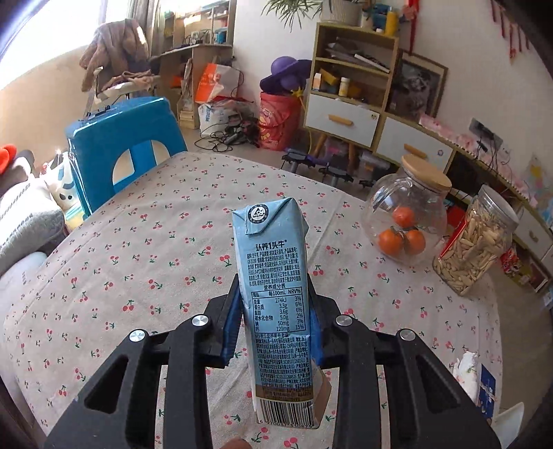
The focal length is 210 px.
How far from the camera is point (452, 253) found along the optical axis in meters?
0.229

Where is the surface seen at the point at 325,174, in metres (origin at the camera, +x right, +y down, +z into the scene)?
(0.255, -0.264, 0.990)

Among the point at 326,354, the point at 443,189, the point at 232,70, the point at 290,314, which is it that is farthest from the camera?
the point at 232,70

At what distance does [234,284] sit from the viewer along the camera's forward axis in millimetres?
102

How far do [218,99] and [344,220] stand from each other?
4.604 ft

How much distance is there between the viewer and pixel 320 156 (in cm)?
113.4

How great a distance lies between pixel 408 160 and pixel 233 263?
0.858 feet

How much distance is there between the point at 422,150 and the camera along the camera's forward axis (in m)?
0.765

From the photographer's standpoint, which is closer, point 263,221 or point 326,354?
point 326,354

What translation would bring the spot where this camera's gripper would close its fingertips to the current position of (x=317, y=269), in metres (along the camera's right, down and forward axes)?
(0.054, 0.014, 0.118)

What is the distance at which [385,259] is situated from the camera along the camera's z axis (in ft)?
0.892

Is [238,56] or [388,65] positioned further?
[238,56]

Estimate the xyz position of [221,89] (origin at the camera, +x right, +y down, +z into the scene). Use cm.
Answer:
(-35.8, -97.2, 123.5)

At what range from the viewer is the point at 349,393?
0.144ft

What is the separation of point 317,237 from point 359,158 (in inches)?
35.71

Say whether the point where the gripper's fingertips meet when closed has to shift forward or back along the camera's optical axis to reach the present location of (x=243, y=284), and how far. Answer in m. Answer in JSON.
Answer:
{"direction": "back", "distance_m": 0.035}

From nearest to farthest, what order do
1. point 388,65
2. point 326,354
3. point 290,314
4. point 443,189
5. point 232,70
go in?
point 326,354
point 290,314
point 443,189
point 388,65
point 232,70

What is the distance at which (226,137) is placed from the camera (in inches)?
52.62

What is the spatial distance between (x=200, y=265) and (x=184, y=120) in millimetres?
1732

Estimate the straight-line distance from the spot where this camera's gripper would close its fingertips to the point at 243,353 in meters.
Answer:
0.093

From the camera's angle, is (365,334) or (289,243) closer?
(365,334)

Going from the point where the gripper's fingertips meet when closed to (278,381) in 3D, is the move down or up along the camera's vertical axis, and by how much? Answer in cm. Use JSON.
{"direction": "down", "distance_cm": 3.4}

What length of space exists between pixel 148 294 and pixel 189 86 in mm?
1639

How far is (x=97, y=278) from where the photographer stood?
7.92 inches

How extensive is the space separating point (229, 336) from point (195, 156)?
0.446 meters

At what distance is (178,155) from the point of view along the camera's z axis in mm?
458

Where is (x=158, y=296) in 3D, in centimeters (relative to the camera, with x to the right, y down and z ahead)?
(-12.5, 7.4, 20.1)
